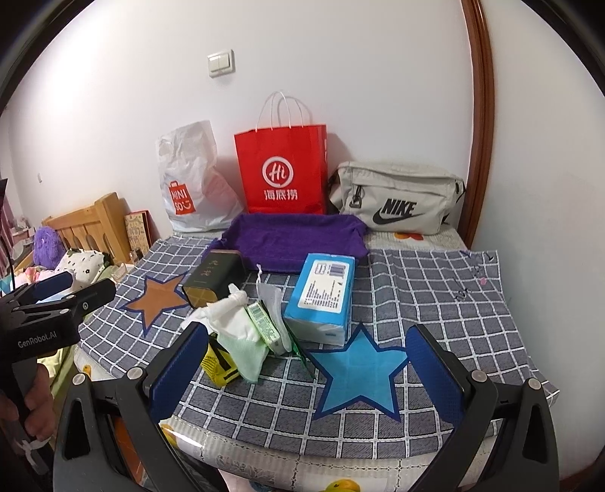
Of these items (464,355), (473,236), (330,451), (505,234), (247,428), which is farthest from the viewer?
(473,236)

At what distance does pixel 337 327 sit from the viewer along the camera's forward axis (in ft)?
1.021

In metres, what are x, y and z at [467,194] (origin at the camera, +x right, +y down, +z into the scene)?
(0.542, -0.213, 0.630)

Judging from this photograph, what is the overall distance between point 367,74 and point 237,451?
855 millimetres

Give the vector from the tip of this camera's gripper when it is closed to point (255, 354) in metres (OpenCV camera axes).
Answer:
(-0.072, 0.095, 0.163)

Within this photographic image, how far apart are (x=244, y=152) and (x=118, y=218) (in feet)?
2.502

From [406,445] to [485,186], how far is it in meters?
0.735

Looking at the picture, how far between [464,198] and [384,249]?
418 millimetres

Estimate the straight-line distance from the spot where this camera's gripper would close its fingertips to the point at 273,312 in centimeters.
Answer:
18.8

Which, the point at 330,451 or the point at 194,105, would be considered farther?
the point at 194,105

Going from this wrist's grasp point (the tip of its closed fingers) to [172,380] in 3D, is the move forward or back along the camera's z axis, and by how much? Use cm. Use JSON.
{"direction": "back", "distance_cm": 6.1}

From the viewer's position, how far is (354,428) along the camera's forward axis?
0.734ft

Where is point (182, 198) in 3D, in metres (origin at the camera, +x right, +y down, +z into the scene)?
(-0.349, -0.165, 0.570)

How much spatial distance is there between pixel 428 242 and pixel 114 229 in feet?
4.077

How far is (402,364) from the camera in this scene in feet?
0.945

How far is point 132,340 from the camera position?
33.7 centimetres

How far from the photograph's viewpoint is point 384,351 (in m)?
0.316

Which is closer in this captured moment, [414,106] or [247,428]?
[247,428]

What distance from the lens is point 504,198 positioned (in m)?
0.466

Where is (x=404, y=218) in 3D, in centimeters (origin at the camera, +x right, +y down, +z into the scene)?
(25.3, -10.2, 56.9)

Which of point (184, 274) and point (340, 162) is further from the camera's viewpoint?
point (340, 162)

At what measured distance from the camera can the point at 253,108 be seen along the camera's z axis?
0.594m

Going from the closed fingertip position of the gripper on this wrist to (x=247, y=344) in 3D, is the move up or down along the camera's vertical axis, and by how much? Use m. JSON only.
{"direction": "down", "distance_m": 0.081}

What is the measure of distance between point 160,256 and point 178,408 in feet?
1.503

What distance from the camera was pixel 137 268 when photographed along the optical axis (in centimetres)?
51.8

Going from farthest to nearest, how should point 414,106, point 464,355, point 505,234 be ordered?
point 414,106 > point 505,234 > point 464,355

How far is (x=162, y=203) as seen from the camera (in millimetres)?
824
